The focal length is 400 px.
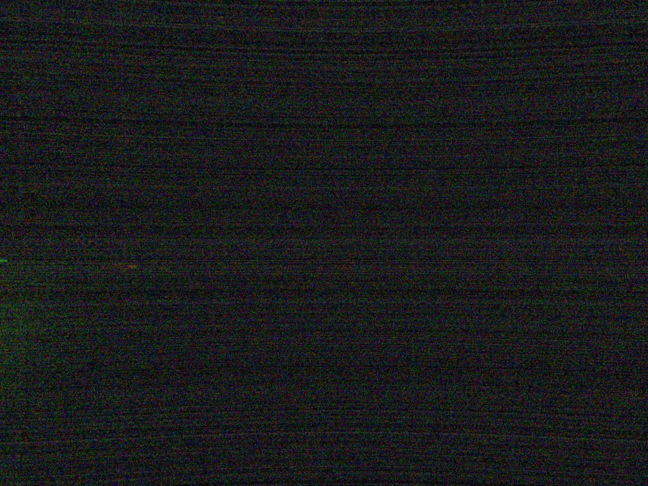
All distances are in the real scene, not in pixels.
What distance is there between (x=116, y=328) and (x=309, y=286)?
8.18 metres

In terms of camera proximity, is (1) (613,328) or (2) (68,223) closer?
(1) (613,328)

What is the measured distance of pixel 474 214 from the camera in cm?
1525

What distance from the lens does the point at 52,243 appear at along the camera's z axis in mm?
34357

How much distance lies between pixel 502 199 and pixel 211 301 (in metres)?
12.0

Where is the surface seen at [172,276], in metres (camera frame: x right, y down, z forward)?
(-7.76, 1.64, 20.92)

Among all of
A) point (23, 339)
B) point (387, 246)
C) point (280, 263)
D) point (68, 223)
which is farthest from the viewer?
point (68, 223)

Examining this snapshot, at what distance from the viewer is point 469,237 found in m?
14.5

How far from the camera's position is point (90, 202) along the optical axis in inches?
1278

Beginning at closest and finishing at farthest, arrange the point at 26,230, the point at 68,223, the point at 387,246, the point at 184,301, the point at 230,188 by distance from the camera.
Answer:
the point at 184,301 → the point at 387,246 → the point at 230,188 → the point at 68,223 → the point at 26,230

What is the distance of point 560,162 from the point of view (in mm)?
15508

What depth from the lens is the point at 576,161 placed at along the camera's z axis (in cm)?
1484

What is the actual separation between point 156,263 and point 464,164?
16.5 meters

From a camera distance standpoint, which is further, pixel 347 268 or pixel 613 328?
pixel 347 268

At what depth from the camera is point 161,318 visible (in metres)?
9.27

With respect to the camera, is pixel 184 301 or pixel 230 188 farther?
pixel 230 188

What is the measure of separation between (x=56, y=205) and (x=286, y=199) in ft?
83.5

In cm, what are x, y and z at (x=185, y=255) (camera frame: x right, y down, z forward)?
(-845, 72, 2489)

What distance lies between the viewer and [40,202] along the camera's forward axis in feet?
123

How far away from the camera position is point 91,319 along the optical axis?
920cm

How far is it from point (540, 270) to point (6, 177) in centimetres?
5188

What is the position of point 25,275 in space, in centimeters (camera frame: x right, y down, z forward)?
(-1823, 193, 2552)

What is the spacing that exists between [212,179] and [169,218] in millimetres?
3836
